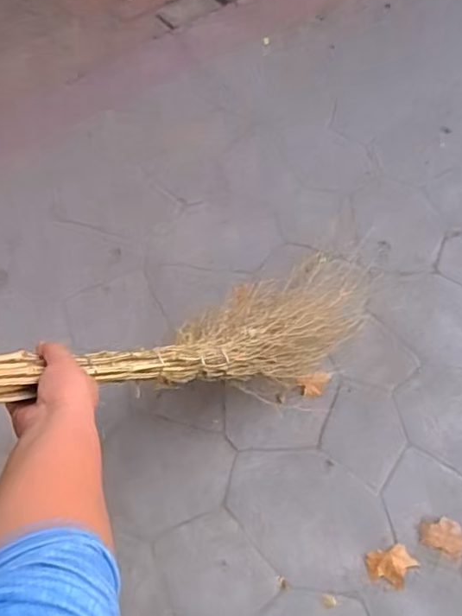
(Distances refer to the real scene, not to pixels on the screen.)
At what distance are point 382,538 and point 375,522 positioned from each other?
38mm

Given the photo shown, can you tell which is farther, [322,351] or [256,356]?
[322,351]

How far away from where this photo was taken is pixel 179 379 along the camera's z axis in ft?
2.641

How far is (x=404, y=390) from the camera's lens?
1469 millimetres

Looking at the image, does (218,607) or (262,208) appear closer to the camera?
(218,607)

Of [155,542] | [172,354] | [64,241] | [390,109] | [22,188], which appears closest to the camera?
[172,354]

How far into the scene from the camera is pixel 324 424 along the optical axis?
4.527 feet

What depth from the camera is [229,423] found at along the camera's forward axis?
4.491ft

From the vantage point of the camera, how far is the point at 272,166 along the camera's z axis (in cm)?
192.9

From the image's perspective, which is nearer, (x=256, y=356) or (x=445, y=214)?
(x=256, y=356)

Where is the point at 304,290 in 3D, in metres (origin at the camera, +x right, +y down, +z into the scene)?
(0.182, -0.042, 1.415)

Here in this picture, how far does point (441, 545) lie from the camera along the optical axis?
123.2 cm

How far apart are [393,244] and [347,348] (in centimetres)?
40.2

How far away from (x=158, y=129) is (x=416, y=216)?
0.921 meters

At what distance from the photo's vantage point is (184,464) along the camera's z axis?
132.0cm

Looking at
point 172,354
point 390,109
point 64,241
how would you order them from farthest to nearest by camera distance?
point 390,109, point 64,241, point 172,354

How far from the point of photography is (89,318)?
158.7 cm

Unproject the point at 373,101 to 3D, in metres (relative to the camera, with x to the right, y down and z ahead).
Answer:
(0.517, -0.745, 2.103)

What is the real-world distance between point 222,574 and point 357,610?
0.943 feet

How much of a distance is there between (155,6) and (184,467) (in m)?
1.921

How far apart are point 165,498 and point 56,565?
1007 millimetres

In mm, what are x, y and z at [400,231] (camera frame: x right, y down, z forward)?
(511, -231, 1728)

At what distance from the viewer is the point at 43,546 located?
1.046ft
